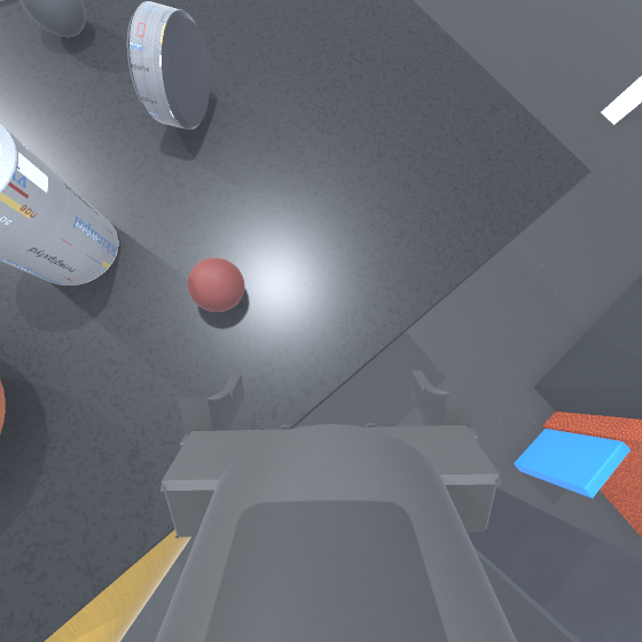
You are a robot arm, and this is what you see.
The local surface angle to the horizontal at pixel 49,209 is 90 degrees.
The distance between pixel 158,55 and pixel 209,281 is 18.4 cm.
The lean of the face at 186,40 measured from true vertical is 0 degrees.
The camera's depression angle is 76 degrees.
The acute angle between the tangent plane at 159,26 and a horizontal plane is 11 degrees.
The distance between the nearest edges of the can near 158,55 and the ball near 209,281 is 13.9 cm.
